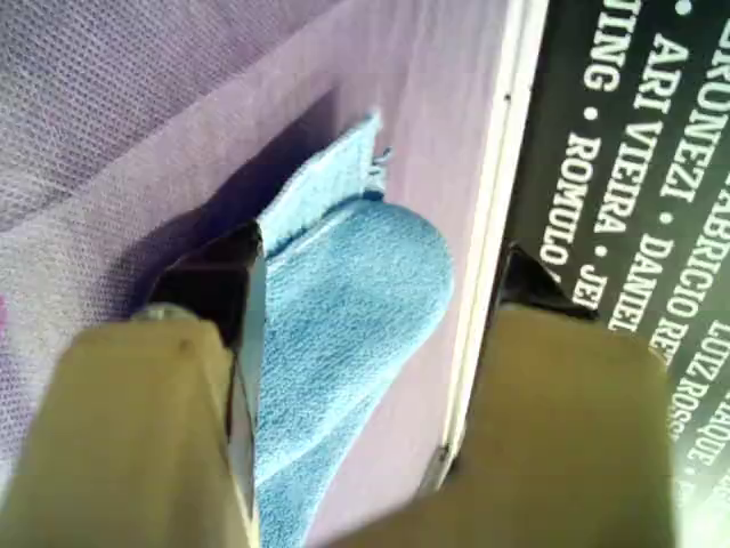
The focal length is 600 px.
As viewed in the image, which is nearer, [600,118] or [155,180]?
[155,180]

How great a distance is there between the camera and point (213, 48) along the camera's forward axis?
14.4 centimetres

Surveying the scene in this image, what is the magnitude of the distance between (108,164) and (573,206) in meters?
0.53

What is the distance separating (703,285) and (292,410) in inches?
20.48

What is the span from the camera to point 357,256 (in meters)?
0.22

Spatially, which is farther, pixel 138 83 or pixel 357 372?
pixel 357 372

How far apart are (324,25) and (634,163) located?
42.6 centimetres

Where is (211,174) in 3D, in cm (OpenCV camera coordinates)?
(-3.5, -2.9, 15.9)

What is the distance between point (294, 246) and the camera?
194mm

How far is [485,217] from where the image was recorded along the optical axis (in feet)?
1.82

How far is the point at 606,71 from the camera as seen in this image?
0.48 m

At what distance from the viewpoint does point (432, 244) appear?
24.5 cm

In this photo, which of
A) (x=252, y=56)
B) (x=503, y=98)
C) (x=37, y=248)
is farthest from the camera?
(x=503, y=98)

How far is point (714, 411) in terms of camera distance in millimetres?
649

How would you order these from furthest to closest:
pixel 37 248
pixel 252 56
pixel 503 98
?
pixel 503 98
pixel 252 56
pixel 37 248

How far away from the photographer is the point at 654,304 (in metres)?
0.60

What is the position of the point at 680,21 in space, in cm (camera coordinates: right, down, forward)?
(24.8, -19.4, 43.9)

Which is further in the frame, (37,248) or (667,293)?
(667,293)

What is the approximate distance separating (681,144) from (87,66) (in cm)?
51.0

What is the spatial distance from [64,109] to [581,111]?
1.617 feet

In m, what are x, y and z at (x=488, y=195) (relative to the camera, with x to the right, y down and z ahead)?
(0.130, -0.079, 0.539)

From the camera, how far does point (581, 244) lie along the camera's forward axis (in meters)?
0.60
